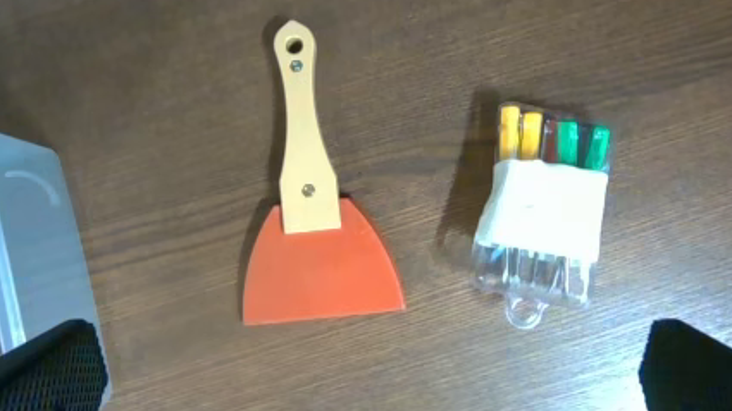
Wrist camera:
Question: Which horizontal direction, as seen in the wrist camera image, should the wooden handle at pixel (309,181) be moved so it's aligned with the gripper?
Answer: right

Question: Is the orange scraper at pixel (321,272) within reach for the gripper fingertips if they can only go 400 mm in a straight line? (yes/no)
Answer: yes

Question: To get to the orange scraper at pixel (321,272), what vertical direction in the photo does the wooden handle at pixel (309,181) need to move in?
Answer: down

